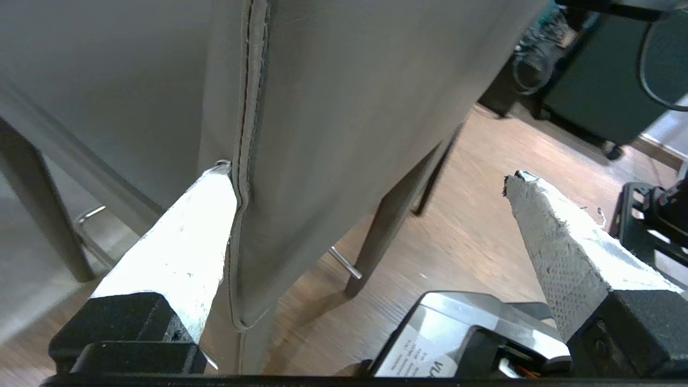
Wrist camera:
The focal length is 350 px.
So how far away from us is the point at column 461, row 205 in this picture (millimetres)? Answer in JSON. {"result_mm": 1154}
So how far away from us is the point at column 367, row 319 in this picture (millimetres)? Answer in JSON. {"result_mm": 822}
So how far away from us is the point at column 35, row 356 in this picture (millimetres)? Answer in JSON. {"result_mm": 597}
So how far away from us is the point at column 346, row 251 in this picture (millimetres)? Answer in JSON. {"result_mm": 931}
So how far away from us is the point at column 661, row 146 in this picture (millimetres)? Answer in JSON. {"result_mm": 1565}
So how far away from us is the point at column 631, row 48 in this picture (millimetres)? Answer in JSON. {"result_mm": 1232}
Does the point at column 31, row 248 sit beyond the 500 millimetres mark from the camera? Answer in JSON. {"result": true}
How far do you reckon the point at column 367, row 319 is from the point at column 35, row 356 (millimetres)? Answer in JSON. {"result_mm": 632}
